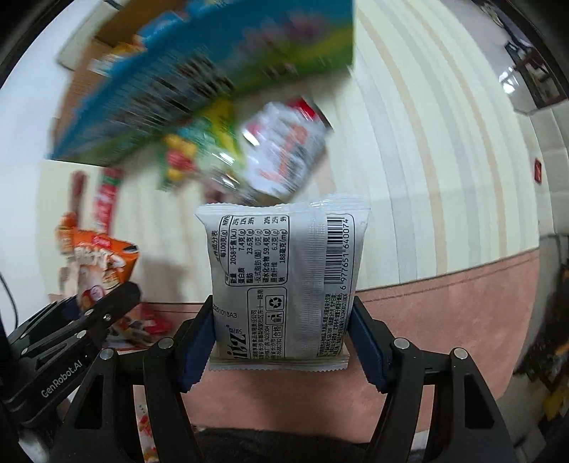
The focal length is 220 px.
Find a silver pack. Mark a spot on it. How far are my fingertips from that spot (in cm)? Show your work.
Where the fingertips would meet: at (284, 303), depth ≈ 12.9 cm
Silver pack: at (288, 270), depth ≈ 9.3 cm
Ahead = object depth - fingertip depth = 9.3 - 12.9 = -3.6 cm
Right of the fingertips ≈ 0.1 cm
Down from the fingertips ≈ -2.4 cm
Distance = √(ahead² + right² + down²) = √((-3.6)² + 0.1² + (-2.4)²) = 4.3 cm
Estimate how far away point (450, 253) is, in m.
0.17
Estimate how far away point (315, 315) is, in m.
0.10
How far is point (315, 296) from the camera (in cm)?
9.6
